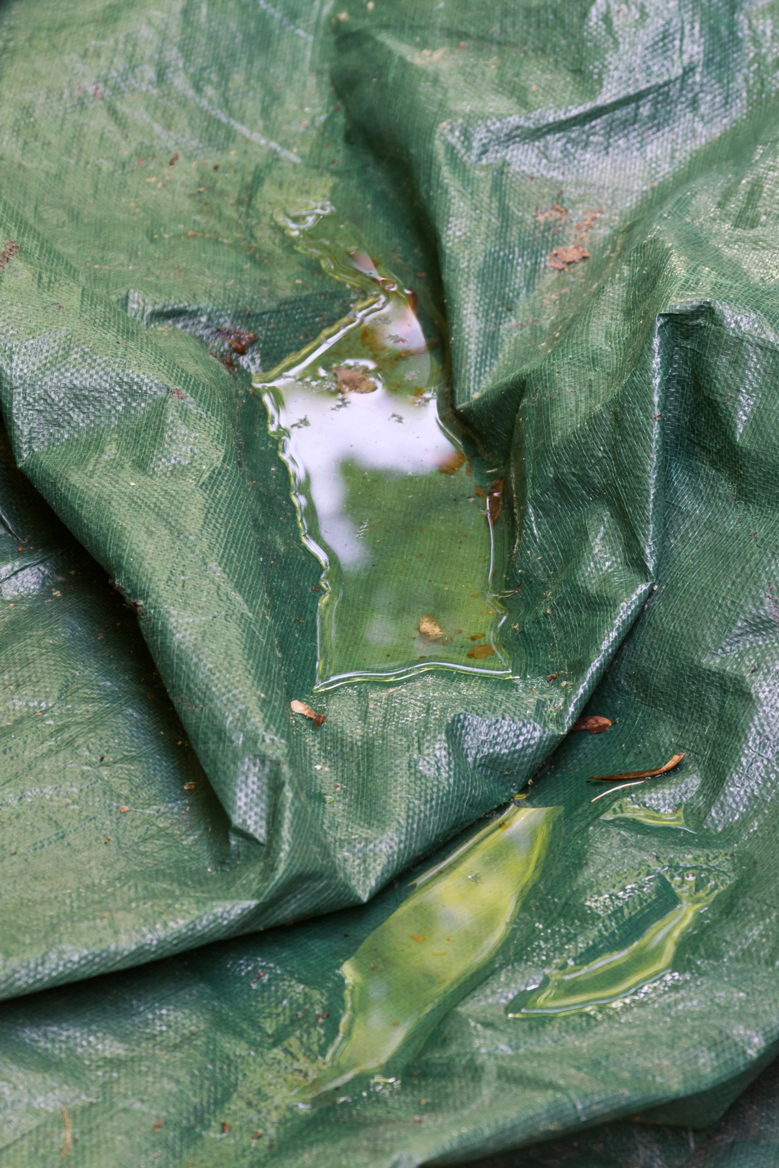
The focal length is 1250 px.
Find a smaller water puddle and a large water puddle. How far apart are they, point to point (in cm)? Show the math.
Smaller water puddle: pixel (434, 945), depth: about 42.6 cm
Large water puddle: pixel (384, 484), depth: about 53.8 cm
Difference across the image: about 16.7 cm
Depth difference = 53.8 - 42.6 = 11.2 cm
Distance = sqrt(difference across the image^2 + depth difference^2) = sqrt(16.7^2 + 11.2^2) = 20.1 cm
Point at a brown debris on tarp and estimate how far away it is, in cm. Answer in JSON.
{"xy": [639, 773], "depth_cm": 45.3}
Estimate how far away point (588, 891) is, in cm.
42.4
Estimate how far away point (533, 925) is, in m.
0.42
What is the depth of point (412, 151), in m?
0.57
